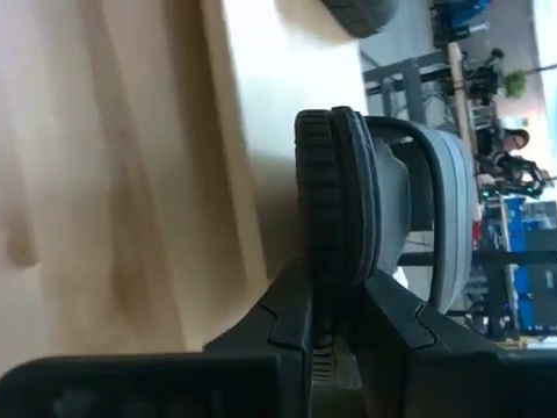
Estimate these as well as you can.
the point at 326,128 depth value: 96 mm
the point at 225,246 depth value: 218 mm
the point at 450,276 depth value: 140 mm
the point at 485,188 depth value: 2876 mm
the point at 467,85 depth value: 2685 mm
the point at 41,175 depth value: 139 mm
